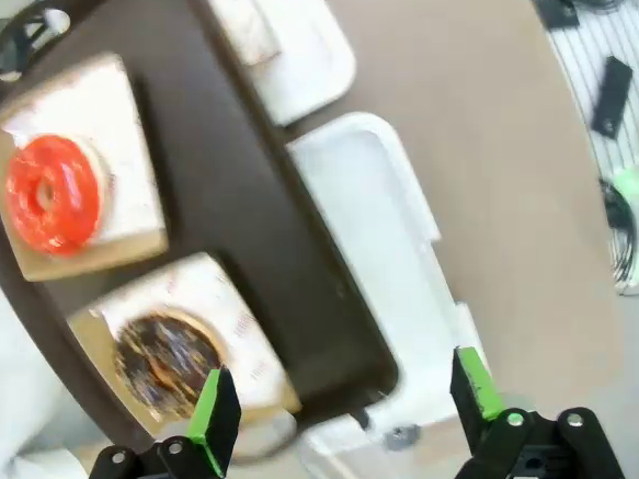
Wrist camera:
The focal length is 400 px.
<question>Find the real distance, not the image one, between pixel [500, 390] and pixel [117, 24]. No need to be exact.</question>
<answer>67 cm</answer>
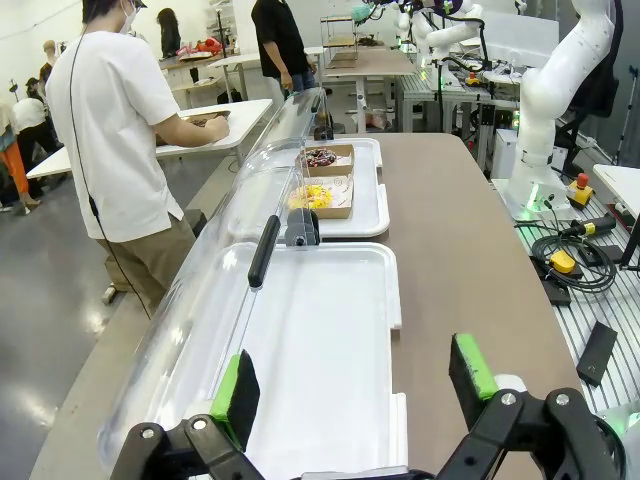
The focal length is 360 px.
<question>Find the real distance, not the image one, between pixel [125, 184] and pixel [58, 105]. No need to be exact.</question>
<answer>28 cm</answer>
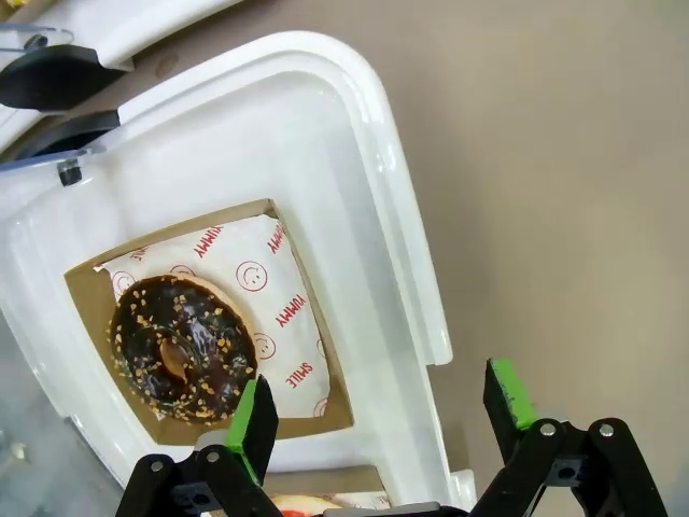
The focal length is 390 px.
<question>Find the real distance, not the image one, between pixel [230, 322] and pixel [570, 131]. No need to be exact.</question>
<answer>21 cm</answer>
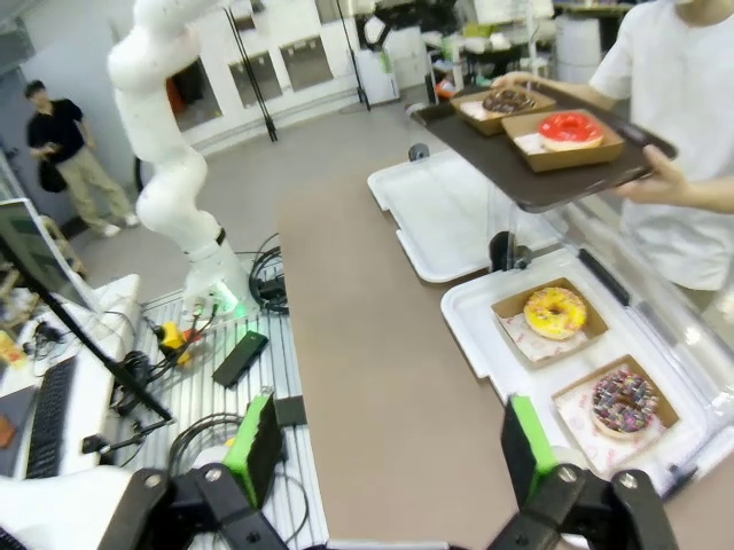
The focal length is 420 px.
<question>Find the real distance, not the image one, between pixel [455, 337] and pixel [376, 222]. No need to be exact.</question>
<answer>37 cm</answer>
